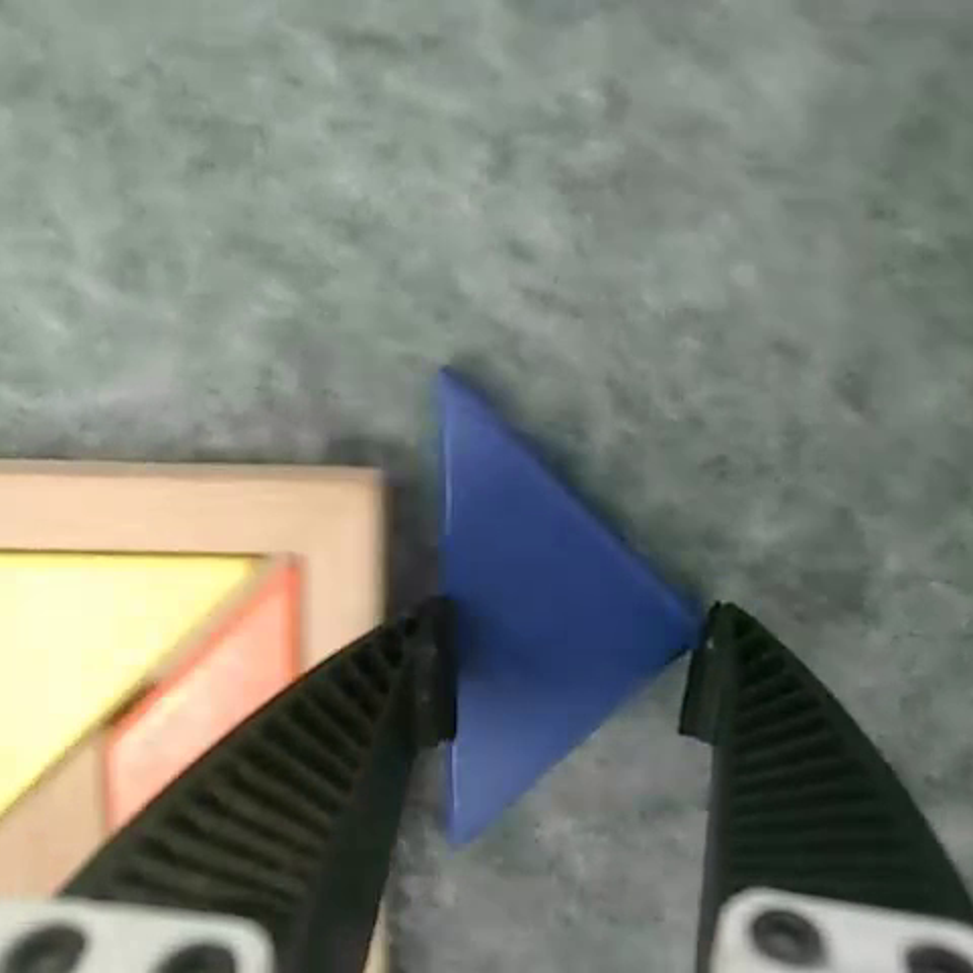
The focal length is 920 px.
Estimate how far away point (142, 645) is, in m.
0.118
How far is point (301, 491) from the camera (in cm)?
11.5
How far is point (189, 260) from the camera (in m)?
0.116
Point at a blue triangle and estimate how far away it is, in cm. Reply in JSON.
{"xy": [568, 623], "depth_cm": 11.6}
